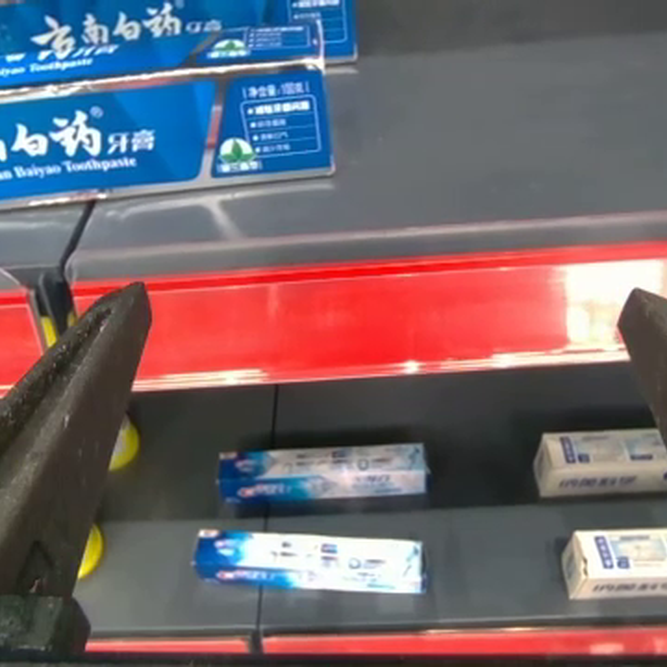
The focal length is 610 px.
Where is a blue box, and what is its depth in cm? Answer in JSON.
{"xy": [186, 112], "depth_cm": 21.4}
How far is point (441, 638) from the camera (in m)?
0.52
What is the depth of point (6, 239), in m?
0.22
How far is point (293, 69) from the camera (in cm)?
20.5
